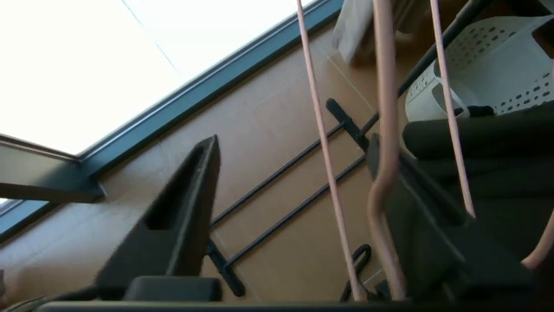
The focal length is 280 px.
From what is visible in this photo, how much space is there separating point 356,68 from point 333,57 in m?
0.109

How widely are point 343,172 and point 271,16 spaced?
76.3 centimetres

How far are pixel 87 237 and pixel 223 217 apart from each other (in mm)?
574

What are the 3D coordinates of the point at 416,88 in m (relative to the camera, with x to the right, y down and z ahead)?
(0.546, -0.255, 1.056)

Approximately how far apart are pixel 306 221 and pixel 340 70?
26.13 inches

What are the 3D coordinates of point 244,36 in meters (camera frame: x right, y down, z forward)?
(-0.128, -0.540, 1.270)

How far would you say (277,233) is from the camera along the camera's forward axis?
108.4 centimetres

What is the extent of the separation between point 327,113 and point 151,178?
2.595 ft

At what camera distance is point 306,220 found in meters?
1.087

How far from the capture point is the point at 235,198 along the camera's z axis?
3.721ft

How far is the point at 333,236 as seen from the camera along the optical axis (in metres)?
1.067

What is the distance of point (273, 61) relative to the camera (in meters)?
1.253

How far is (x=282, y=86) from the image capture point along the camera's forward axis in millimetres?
1225

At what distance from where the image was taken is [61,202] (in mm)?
1004

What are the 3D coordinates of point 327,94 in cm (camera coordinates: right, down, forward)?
(23.5, -26.3, 120.7)

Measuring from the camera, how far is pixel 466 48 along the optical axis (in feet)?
3.399

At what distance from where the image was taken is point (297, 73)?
1233 millimetres

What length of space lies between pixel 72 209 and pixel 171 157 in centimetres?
47.2
